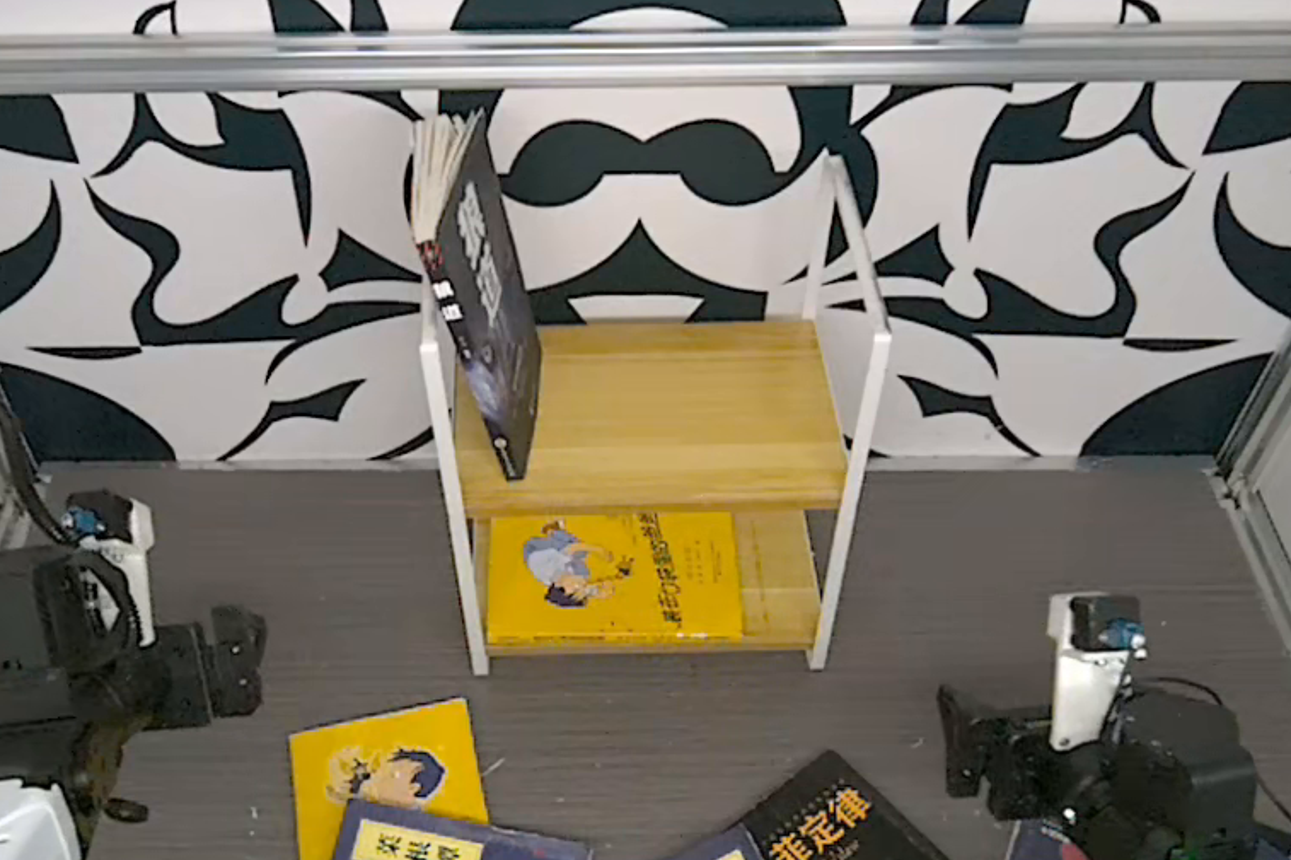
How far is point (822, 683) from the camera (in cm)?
108.8
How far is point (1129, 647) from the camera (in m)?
0.719
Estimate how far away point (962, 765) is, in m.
0.792
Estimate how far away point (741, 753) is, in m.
1.047
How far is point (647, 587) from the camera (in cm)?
109.4
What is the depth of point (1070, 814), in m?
0.745
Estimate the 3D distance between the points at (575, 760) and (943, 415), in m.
0.516
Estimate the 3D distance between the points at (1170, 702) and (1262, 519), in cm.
71.8
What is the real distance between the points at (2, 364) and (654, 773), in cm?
72.3
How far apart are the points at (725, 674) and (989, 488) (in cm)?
37.6
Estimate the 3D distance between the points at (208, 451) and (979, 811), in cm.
79.2
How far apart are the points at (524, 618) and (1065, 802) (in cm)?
46.5
